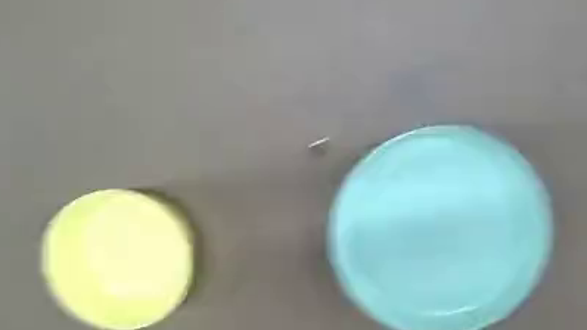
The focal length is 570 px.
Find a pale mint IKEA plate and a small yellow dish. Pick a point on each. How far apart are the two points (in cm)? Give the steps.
Pale mint IKEA plate: pixel (441, 230), depth ≈ 49.8 cm
Small yellow dish: pixel (117, 246), depth ≈ 49.6 cm
Gap across the image ≈ 28.3 cm
Depth gap = 49.8 - 49.6 = 0.2 cm
Straight-line distance = sqrt(gap across the image^2 + depth gap^2) = sqrt(28.3^2 + 0.2^2) = 28.3 cm
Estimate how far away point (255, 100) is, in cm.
48.6
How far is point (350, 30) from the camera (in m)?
0.48
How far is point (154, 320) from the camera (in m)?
0.49
